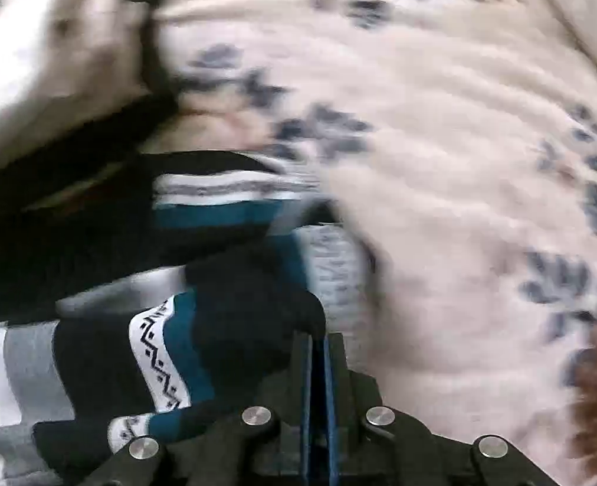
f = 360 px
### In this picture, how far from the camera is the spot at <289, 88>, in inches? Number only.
8.7

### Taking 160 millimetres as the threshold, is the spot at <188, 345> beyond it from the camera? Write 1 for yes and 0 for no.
0

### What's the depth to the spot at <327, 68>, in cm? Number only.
22.3

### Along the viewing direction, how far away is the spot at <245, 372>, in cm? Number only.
12.3

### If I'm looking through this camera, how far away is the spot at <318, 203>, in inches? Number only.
7.3

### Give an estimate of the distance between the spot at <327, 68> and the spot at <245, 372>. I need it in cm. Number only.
19.6

